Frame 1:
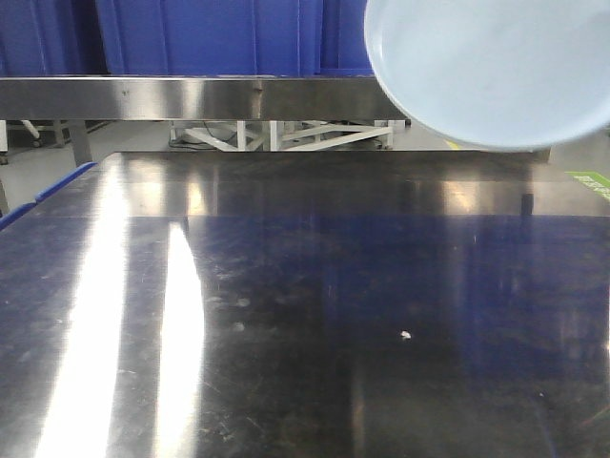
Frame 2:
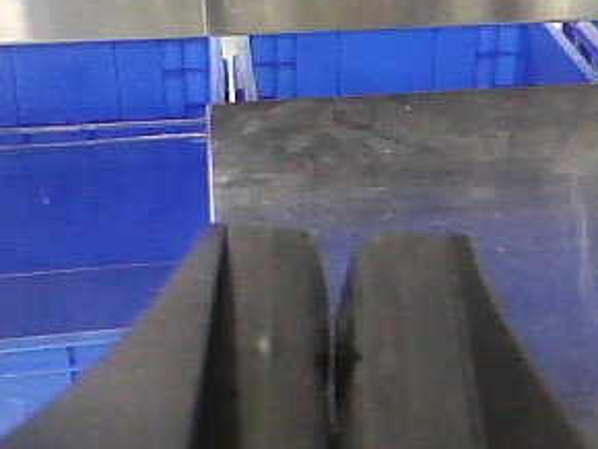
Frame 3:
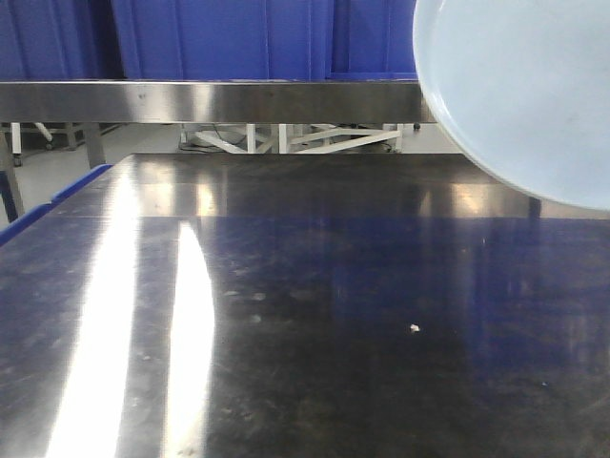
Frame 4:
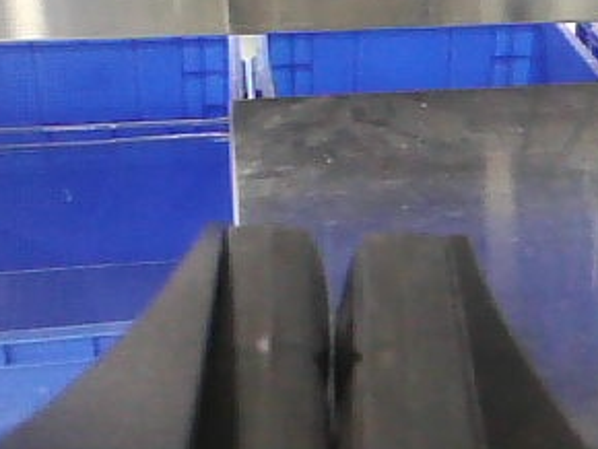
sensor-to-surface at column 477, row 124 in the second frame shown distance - 59.9 cm.
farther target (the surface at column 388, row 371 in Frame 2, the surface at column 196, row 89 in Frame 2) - The surface at column 196, row 89 in Frame 2.
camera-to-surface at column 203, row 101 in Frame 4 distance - 148.1 cm.
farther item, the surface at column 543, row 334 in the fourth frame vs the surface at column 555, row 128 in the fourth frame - The surface at column 555, row 128 in the fourth frame.
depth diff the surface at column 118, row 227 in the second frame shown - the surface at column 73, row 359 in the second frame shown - 32.4 cm.
